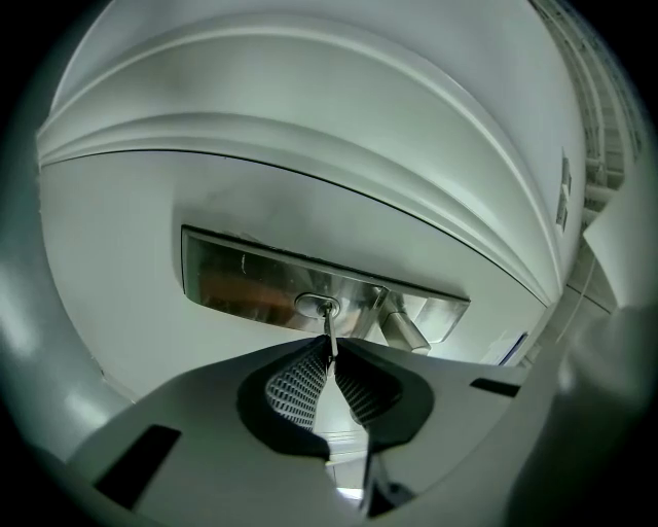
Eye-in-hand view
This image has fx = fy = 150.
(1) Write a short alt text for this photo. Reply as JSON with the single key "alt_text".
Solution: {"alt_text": "Fisheye view of a gripper with dark ridged fingers in front of a shiny metal plate with a key in its lock, on a pale panel"}
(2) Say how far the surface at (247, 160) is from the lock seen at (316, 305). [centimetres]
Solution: approx. 11.9cm
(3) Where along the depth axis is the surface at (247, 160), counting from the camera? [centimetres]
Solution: approx. 8.7cm
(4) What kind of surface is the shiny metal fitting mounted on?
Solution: A smooth, pale panel, possibly a door
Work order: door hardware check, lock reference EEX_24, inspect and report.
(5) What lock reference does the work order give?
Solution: The work order gives the lock reference as EEX_24.
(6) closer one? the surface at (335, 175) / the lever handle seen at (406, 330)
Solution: the surface at (335, 175)
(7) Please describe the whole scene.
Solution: A wide, curved view looks past a gripper with two dark, ridged fingers towards a pale panel with raised moulding. A shiny metal plate on the panel holds what looks like a key in a lock, with a lever-like handle beside it. Pale, slatted or rail-like shapes can be seen at the upper right.
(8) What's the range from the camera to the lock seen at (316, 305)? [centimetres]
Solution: approx. 12.3cm
